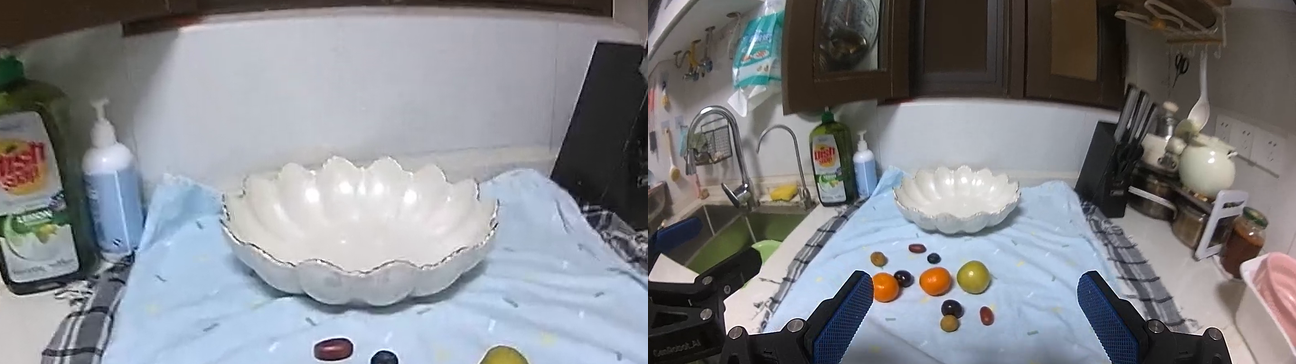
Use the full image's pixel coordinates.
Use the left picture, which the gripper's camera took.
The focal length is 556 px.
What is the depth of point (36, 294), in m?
0.579
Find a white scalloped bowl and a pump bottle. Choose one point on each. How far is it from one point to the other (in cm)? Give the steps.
White scalloped bowl: at (360, 226), depth: about 63.8 cm
Pump bottle: at (111, 186), depth: about 58.9 cm
Gap across the image: about 28.2 cm
Depth gap = 63.8 - 58.9 = 4.9 cm
Straight-line distance = sqrt(gap across the image^2 + depth gap^2) = sqrt(28.2^2 + 4.9^2) = 28.6 cm
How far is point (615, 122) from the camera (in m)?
0.558
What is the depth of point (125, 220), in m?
0.610
